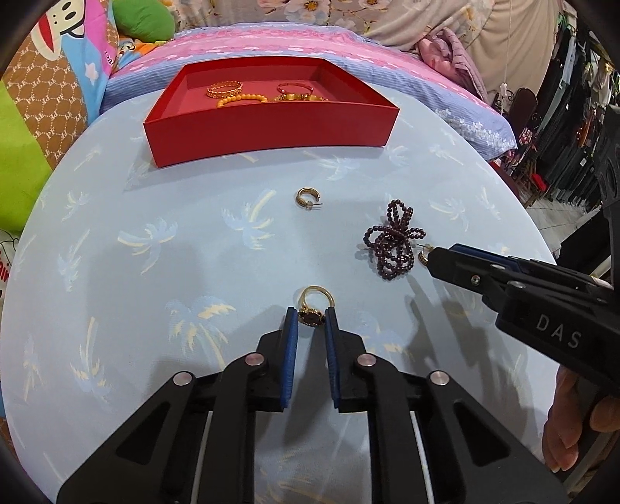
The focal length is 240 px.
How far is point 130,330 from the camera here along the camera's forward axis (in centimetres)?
10.7

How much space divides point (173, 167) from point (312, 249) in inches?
5.89

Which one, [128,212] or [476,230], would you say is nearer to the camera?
[128,212]

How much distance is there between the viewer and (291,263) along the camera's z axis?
0.149m

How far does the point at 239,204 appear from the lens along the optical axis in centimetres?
16.8

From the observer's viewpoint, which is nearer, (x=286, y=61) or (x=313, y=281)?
(x=313, y=281)

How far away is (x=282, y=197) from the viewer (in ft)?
0.581

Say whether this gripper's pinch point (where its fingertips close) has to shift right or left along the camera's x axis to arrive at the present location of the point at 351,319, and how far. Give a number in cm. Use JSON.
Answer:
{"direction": "right", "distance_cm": 2.4}

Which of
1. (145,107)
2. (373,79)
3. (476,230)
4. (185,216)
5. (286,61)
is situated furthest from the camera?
(373,79)

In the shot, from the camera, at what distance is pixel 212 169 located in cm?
18.6

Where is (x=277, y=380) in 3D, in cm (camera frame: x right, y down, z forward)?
(-1.1, 4.3, 7.2)

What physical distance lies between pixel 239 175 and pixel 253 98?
17.5 centimetres

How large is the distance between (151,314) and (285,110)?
0.597 feet

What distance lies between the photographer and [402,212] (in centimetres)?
18.9

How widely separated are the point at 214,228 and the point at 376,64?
0.588 metres

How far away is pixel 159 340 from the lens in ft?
0.356

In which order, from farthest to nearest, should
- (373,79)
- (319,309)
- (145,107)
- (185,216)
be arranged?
(373,79)
(145,107)
(185,216)
(319,309)

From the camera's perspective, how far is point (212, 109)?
0.153 m

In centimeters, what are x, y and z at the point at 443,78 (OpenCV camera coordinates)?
(57.6, -74.4, 70.1)

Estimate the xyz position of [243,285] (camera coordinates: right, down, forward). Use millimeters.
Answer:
(-39, 20, 136)

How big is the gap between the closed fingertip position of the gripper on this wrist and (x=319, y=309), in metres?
0.007

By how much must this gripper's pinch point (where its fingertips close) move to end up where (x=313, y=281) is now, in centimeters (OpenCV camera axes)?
(0.2, -1.7, 1.3)

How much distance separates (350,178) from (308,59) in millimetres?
293

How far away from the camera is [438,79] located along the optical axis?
615mm

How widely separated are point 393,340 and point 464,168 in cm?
26.5

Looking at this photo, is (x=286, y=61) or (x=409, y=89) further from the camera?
(x=409, y=89)

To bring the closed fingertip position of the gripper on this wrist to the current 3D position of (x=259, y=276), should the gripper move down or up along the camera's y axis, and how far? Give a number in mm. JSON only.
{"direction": "up", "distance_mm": 20}
